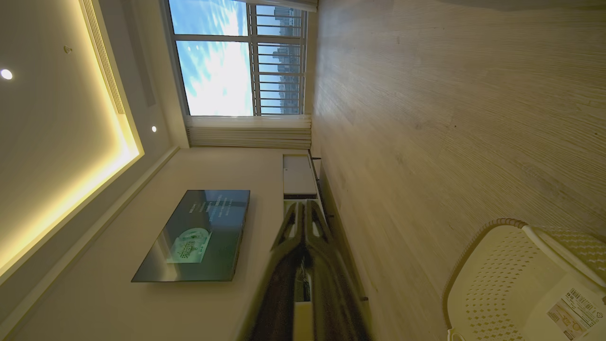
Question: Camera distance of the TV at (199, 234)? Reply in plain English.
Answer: Roughly 2.09m from the viewpoint.

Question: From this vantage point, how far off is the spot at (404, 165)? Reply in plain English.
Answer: About 0.97m from the camera.

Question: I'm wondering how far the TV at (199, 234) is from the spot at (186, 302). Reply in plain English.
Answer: Somewhere around 0.57m.

